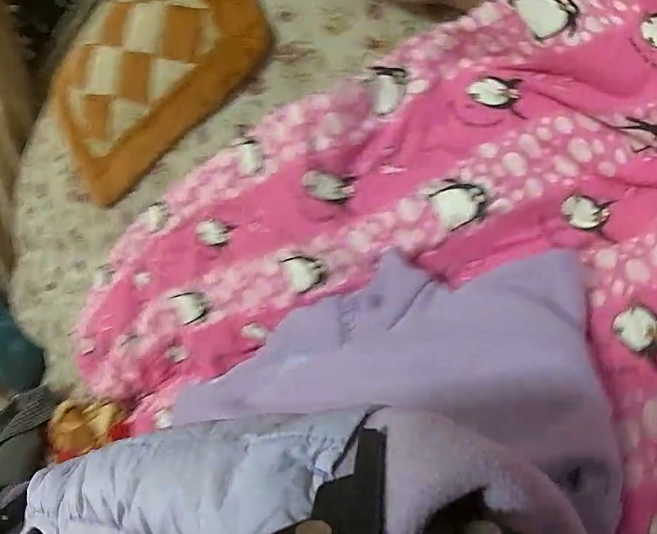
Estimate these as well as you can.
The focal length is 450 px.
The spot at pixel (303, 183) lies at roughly 0.436 metres from the camera.
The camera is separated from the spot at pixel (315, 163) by 0.432 metres.
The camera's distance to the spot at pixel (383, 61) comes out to 0.400 metres.
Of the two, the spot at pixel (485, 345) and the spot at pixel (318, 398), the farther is the spot at pixel (318, 398).
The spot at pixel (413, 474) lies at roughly 0.090 metres from the camera.
